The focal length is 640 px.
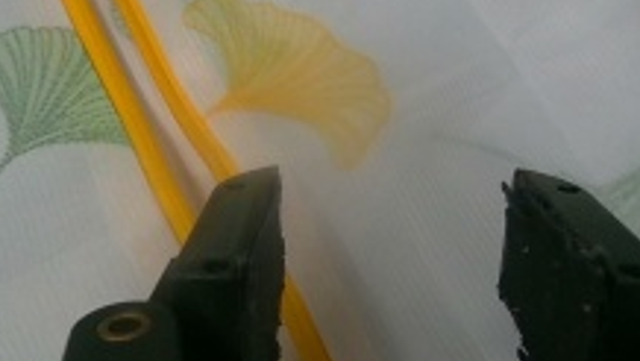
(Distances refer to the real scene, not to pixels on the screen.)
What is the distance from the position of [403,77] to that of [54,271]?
0.085 m

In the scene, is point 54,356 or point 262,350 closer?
point 262,350

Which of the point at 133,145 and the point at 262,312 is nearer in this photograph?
the point at 262,312

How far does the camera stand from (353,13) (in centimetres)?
15.3

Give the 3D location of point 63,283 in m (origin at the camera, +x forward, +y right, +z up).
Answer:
(0.127, -0.051, -0.020)

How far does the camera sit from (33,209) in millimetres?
133

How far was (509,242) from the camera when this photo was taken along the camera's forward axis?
0.317 feet

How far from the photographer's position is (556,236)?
81mm

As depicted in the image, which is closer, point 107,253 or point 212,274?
point 212,274

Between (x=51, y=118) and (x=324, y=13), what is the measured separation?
67 mm

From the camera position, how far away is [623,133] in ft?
0.462

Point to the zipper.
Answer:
[133,121]

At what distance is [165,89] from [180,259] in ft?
0.243

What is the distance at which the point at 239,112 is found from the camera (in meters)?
0.142

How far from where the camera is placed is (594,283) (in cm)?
7.2

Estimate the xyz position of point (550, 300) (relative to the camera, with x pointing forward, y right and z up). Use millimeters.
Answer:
(82, 30, -16)

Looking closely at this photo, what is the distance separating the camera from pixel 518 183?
0.313 feet

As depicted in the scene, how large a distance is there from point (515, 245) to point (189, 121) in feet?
0.253
